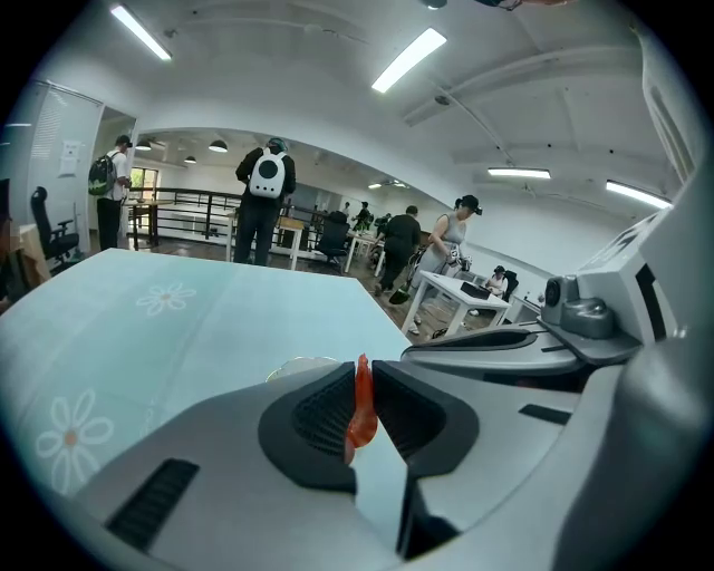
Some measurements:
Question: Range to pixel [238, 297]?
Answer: 39.5 cm

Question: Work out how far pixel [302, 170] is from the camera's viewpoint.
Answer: 458.7 cm

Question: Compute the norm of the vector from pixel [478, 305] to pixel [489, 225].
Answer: 400.2 cm

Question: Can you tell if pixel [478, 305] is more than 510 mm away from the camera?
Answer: yes

